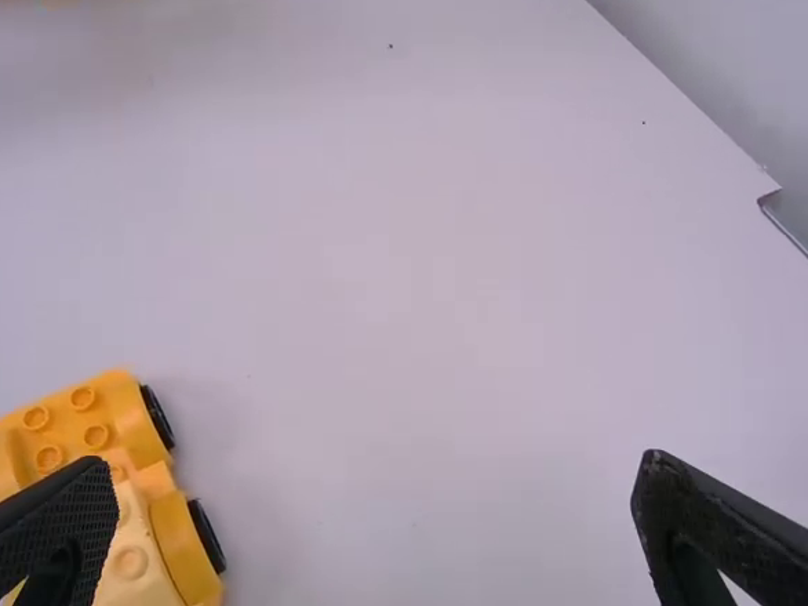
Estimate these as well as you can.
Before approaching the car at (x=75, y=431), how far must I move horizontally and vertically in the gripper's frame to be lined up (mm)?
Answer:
106 millimeters left, 58 millimeters down.
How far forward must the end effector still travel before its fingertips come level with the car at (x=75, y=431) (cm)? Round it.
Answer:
Approx. 8 centimeters.
